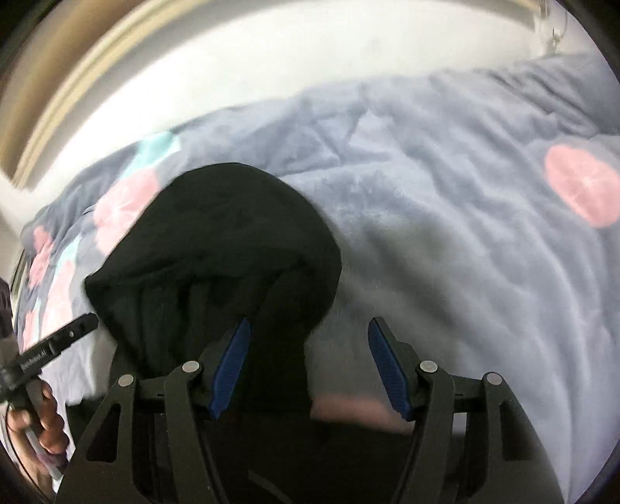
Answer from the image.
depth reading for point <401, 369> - 8 cm.
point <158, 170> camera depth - 31 cm.
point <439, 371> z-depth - 7 cm.
